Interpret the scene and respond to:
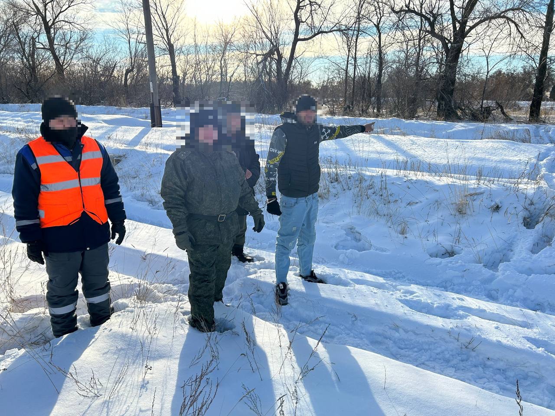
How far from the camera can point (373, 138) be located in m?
9.04

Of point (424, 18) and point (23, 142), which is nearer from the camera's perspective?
point (23, 142)

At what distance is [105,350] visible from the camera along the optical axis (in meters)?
2.46

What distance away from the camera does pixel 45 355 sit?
2.36 meters

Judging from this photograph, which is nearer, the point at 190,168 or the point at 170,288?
the point at 190,168

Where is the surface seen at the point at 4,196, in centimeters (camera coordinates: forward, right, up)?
(668, -516, 22)

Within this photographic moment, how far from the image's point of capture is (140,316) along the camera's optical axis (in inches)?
116

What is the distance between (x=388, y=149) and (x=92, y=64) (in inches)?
1058

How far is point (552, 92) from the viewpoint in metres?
15.4

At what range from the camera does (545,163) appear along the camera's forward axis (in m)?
6.22

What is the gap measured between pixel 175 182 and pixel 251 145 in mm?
1808

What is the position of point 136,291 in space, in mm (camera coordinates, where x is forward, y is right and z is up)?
(3523, -1405, -834)

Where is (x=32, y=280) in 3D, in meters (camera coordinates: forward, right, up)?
(3.73, -2.59, -0.77)

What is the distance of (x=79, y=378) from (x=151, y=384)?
0.44 m

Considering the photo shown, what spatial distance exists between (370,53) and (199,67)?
56.9 feet

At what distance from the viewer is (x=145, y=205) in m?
6.69

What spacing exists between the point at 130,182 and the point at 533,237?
7.33 metres

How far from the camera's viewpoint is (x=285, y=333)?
2.97 meters

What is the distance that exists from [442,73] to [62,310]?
17560mm

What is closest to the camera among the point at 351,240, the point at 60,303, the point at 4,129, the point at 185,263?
the point at 60,303

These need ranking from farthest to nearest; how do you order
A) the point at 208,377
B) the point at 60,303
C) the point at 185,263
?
the point at 185,263 → the point at 60,303 → the point at 208,377

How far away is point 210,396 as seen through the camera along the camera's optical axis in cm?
212

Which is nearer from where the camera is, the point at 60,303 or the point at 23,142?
the point at 60,303
